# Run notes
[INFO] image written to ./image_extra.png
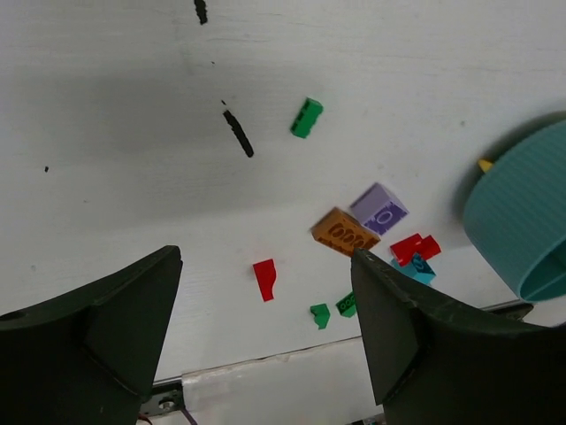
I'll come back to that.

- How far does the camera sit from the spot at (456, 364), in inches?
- 2.4 inches.
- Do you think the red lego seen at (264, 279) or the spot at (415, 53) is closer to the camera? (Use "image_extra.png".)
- The spot at (415, 53).
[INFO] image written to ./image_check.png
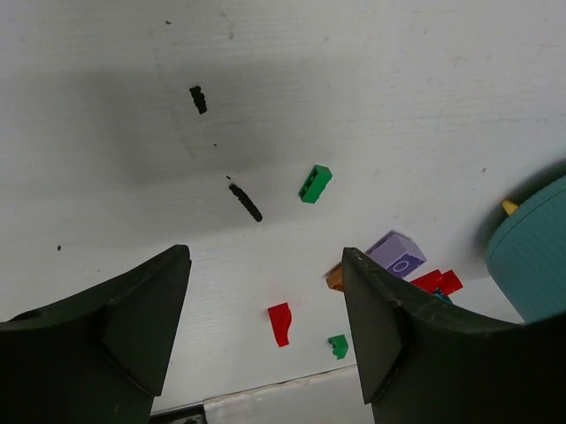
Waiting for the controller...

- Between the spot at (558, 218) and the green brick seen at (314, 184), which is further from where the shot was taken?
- The spot at (558, 218).
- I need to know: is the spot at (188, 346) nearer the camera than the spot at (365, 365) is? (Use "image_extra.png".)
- Yes.
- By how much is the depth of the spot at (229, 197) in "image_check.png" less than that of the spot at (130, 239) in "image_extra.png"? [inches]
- 1.8 inches.
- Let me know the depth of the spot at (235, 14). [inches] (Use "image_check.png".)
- 5.6 inches.
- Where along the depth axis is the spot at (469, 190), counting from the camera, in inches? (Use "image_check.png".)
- 10.4 inches.
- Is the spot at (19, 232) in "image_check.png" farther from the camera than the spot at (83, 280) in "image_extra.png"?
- No.
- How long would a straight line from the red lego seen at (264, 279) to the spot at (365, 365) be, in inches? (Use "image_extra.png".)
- 15.1 inches.
